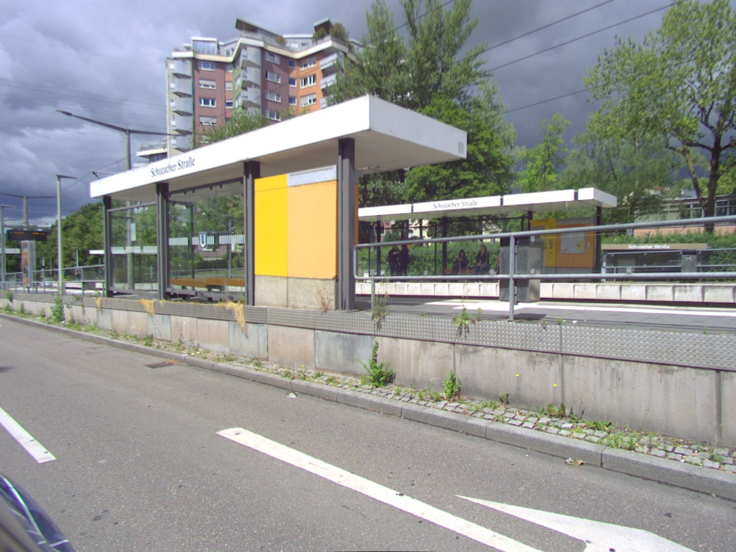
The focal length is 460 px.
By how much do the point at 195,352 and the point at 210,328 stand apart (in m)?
0.50

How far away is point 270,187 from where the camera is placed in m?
7.41

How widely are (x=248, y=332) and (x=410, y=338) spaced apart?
3.53m

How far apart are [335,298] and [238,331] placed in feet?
8.43

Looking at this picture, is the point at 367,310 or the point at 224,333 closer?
the point at 367,310

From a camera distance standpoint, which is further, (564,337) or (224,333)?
(224,333)

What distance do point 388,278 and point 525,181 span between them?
60062 millimetres

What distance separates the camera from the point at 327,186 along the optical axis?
6.47 m

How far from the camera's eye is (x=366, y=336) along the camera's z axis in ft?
19.6

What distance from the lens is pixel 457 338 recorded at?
16.1 ft

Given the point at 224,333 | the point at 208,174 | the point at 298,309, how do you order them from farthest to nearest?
the point at 208,174
the point at 224,333
the point at 298,309

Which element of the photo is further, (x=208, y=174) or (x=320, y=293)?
(x=208, y=174)

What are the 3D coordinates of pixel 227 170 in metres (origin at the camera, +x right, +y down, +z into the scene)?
(-2.64, -1.93, 8.74)

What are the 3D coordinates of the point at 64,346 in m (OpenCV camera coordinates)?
(-7.18, 1.61, 11.16)

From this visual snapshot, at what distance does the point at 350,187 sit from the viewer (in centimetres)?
625

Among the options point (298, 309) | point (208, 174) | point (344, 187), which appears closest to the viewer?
point (344, 187)

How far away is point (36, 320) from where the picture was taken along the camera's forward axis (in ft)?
55.4

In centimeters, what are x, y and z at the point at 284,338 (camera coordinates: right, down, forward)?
(-130, 95, 718)

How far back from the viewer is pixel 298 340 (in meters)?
6.93

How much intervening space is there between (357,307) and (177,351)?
4287mm

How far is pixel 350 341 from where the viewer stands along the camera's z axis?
618 centimetres

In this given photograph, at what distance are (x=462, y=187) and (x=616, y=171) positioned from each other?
11617 mm

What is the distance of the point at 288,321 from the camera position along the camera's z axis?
702 cm
